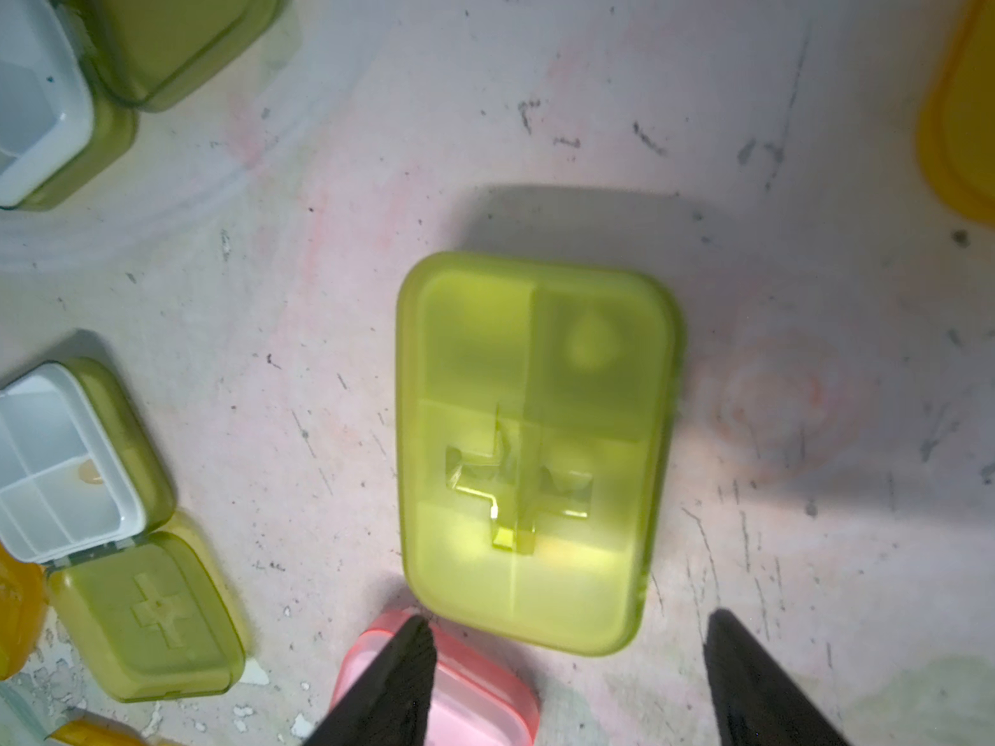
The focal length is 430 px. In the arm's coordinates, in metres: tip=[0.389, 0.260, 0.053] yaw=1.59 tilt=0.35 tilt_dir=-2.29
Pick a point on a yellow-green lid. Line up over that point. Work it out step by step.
Yellow-green lid: pixel (143, 615)
Where the gripper would land: (574, 588)
Gap right in the picture ~ -0.206 m
Gap up in the picture ~ -0.070 m
Picture right, in the arm's axes = (cos(yaw), sin(yaw)) = (cos(1.59), sin(1.59)) = (-0.019, 1.000)
Picture up, in the arm's axes = (-sin(yaw), cos(yaw)) = (-1.000, -0.019)
Move = gap right * picture right + gap up * picture up = -0.206 * (-0.019, 1.000) + (-0.070) * (-1.000, -0.019) = (0.074, -0.205) m
New position = tip + move = (0.389, 0.260) + (0.074, -0.205) = (0.463, 0.055) m
Length of the move = sqrt(0.074**2 + (-0.205)**2) = 0.218 m
Lined up already (within 0.02 m)? 0.218 >= 0.02, so no
